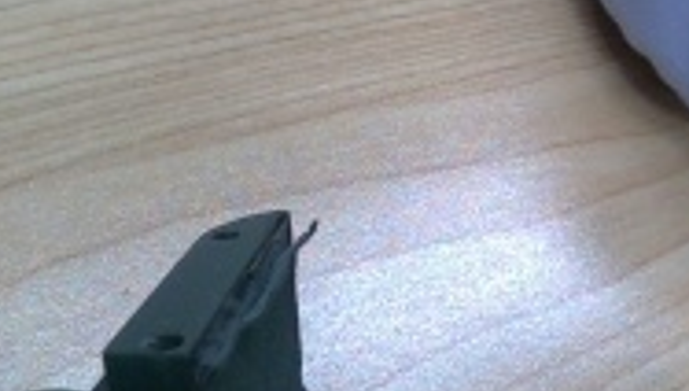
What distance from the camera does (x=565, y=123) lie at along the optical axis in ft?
0.450

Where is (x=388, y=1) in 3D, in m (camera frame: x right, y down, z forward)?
(0.008, -0.033, 0.143)

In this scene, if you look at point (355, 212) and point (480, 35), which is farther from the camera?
point (480, 35)

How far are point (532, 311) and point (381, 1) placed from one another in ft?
0.198

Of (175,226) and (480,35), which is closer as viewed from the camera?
(175,226)

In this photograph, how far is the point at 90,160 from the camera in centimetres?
11.7

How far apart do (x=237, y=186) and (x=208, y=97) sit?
0.051 ft

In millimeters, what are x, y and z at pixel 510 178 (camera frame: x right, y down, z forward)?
(27, -3, 129)

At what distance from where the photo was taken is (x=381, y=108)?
5.16 inches

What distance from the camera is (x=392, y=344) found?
0.111 metres

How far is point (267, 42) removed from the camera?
13.3cm

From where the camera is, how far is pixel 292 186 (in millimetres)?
121

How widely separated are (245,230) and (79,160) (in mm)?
38

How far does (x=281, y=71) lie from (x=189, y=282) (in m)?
0.059

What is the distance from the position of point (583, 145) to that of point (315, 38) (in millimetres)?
48

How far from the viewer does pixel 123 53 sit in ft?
0.418

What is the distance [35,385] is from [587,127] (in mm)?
95

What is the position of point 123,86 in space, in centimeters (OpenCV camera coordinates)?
(-3.1, -1.5, 12.4)

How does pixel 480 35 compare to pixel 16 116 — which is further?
pixel 480 35

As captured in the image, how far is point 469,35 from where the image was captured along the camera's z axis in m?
0.143

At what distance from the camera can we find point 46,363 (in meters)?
0.102
